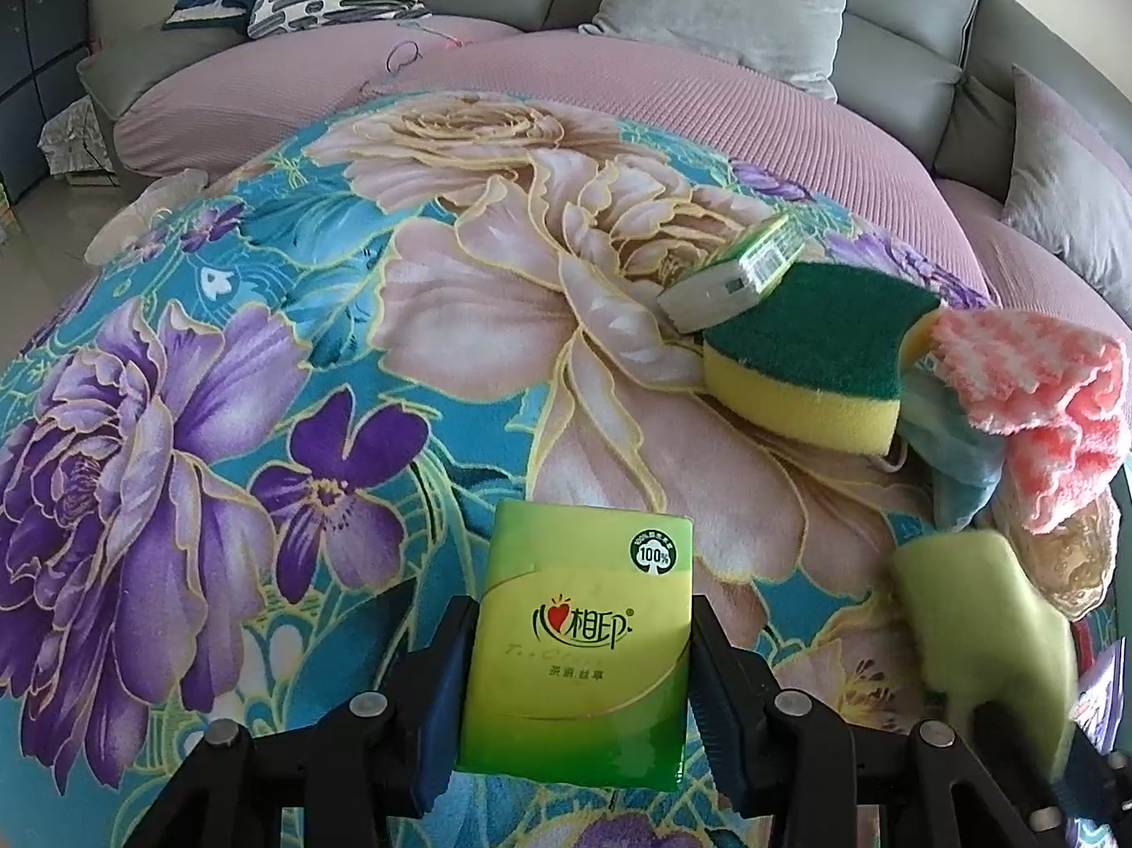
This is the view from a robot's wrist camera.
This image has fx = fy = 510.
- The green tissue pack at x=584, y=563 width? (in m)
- 0.045 meters, roughly.
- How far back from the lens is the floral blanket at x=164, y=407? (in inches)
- Estimated at 6.1 inches.
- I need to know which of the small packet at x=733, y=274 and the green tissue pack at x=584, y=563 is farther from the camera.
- the small packet
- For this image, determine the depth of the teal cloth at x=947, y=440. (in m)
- Roughly 0.151 meters from the viewpoint.
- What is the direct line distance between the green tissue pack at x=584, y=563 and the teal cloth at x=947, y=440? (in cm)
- Roughly 14.6 centimeters in a straight line.
